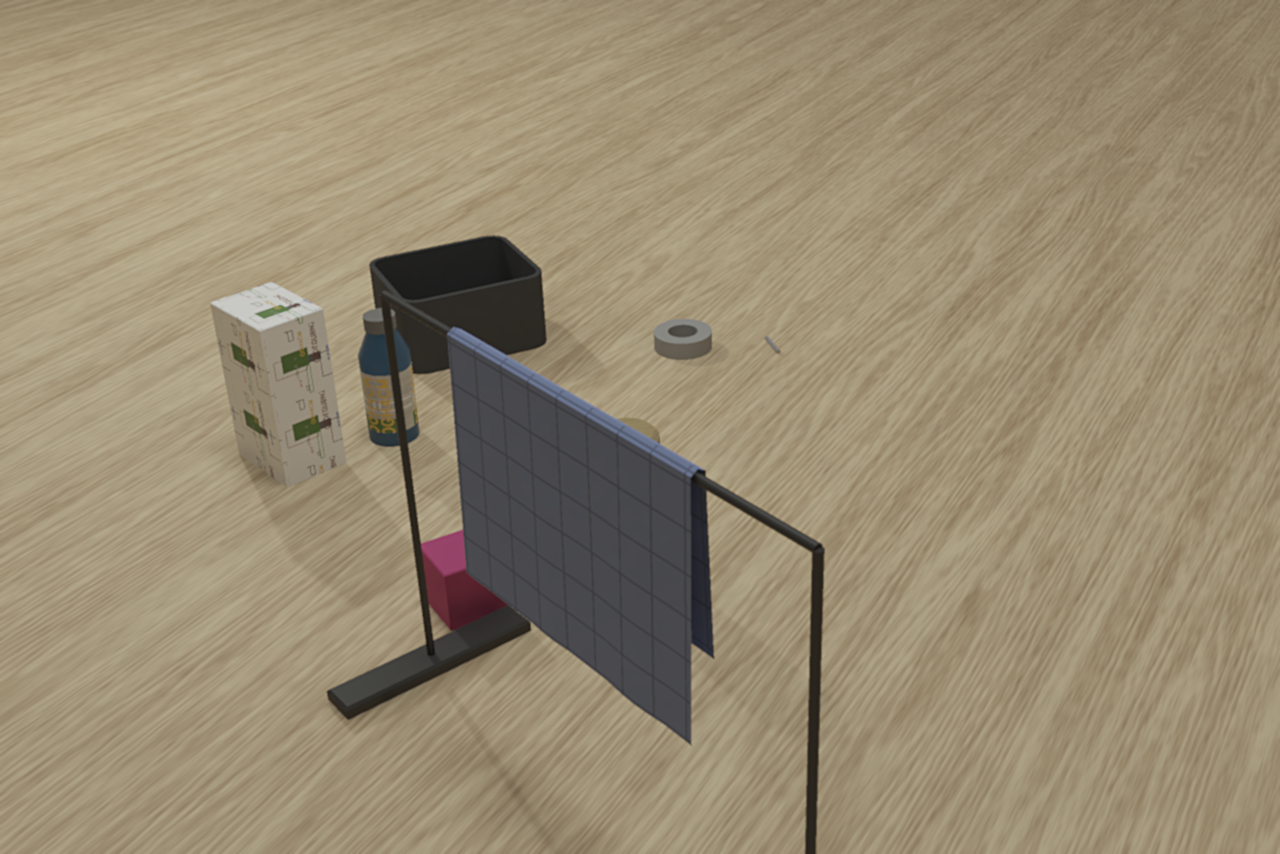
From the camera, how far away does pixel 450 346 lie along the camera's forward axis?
35.43 inches

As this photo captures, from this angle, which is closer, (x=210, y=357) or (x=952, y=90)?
(x=210, y=357)

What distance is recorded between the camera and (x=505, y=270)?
1.662 meters

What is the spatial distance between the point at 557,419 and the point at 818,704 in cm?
21.9

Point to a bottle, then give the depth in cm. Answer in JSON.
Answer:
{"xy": [381, 382], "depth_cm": 137.3}

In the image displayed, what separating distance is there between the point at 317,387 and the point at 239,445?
121mm

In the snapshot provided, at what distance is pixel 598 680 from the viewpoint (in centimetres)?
108.6

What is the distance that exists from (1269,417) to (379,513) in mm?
835

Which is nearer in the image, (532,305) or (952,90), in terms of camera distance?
(532,305)

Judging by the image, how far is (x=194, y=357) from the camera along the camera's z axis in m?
1.597

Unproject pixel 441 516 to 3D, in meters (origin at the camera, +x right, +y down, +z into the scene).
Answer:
(-0.174, 0.079, 1.294)

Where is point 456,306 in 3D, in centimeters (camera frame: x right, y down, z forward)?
(-18.9, -12.4, 152.1)

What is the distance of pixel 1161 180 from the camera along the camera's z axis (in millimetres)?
1967

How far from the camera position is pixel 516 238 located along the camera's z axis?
1.869 meters

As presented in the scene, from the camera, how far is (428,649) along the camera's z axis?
3.600 feet

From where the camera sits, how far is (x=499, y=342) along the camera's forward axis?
156.1 cm

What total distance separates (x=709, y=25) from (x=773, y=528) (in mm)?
2245

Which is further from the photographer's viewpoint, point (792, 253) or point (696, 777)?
point (792, 253)
